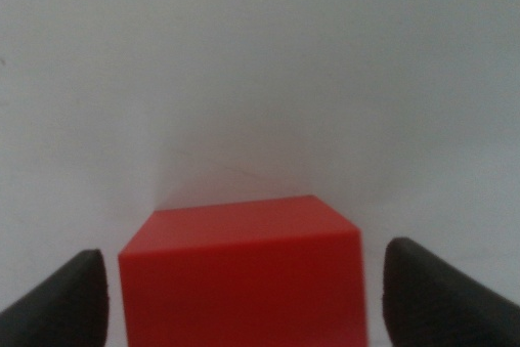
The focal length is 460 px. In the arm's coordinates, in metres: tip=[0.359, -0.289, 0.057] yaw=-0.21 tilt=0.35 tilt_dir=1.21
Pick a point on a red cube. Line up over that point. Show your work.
Red cube: at (240, 280)
Going straight down, the gripper lands at: (255, 276)
Offset right in the image ≈ -0.005 m
Offset up in the image ≈ 0.004 m
Image right, in the arm's axes = (cos(yaw), sin(yaw)) = (cos(-0.21), sin(-0.21)) = (0.978, -0.208)
Image up, in the arm's axes = (-sin(yaw), cos(yaw)) = (0.208, 0.978)
Move = offset right × image right + offset up × image up = -0.005 × (0.978, -0.208) + 0.004 × (0.208, 0.978) = (-0.004, 0.005) m
Goal = tip + move = (0.359, -0.289) + (-0.004, 0.005) = (0.355, -0.284) m
Length of the move = √((-0.004)² + 0.005²) = 0.006 m
Lined up before the move (within 0.02 m)? 0.006 < 0.02, so yes
